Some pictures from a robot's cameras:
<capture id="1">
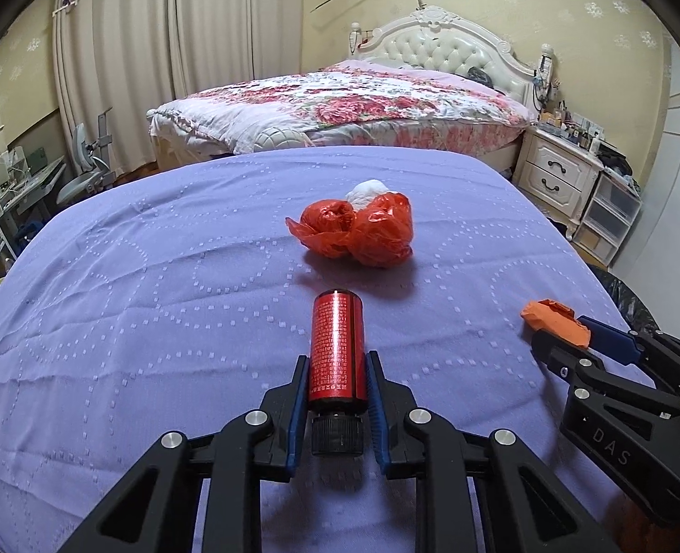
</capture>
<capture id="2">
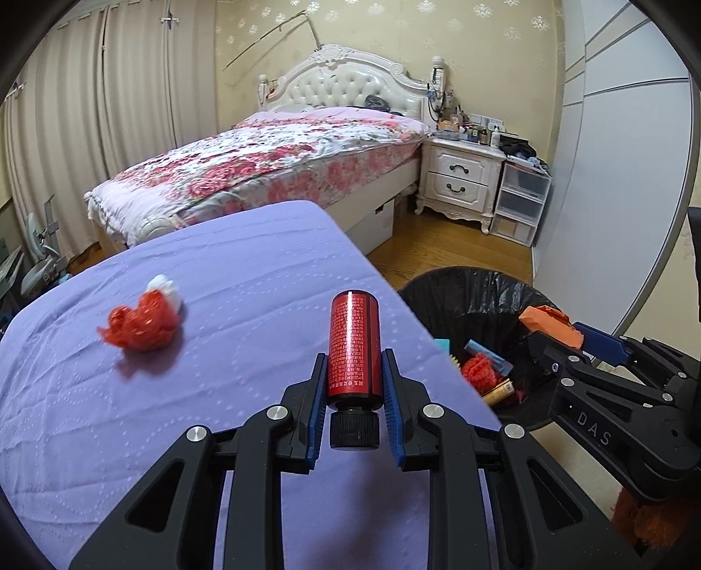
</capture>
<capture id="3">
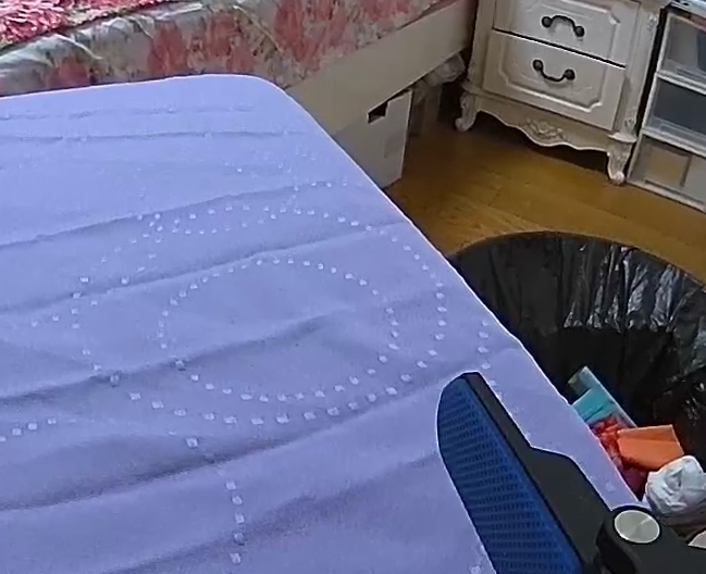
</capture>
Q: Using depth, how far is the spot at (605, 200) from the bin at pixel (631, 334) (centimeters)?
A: About 139.5 cm
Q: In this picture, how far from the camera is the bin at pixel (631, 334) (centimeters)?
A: About 48.8 cm
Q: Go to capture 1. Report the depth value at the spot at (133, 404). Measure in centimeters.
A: About 11.3 cm
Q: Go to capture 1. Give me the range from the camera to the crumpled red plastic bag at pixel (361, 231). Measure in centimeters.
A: About 16.0 cm
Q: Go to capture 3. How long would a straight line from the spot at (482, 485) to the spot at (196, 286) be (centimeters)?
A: About 21.9 cm
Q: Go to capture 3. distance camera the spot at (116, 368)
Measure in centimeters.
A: About 25.3 cm
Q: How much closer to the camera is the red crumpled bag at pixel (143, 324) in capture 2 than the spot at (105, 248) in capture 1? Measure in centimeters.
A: 5.3 cm
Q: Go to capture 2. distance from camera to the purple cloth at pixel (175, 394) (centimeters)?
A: About 15.9 cm
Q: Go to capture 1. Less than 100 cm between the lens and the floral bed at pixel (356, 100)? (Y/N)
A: Y
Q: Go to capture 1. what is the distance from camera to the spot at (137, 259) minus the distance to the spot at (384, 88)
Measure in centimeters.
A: About -80.5 cm
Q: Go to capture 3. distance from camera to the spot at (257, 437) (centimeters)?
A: About 23.8 cm
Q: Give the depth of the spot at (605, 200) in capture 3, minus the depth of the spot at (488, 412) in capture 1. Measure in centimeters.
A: 164.9 cm
